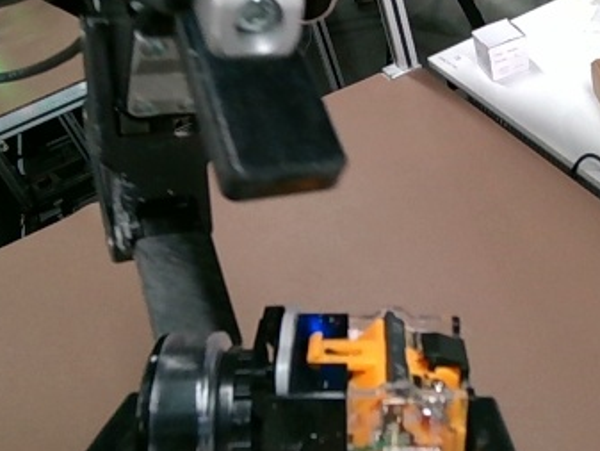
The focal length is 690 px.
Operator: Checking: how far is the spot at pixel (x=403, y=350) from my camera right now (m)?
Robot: Depth: 0.145 meters.
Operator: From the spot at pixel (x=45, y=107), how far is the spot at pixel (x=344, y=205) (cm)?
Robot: Approximately 105.4 centimeters.
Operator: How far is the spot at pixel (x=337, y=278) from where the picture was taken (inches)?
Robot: The depth is 38.6 inches.
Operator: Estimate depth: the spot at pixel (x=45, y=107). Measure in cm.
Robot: About 181.5 centimeters.
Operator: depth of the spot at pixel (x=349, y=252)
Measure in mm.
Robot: Looks like 1010 millimeters.
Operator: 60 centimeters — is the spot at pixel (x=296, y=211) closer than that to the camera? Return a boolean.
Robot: false
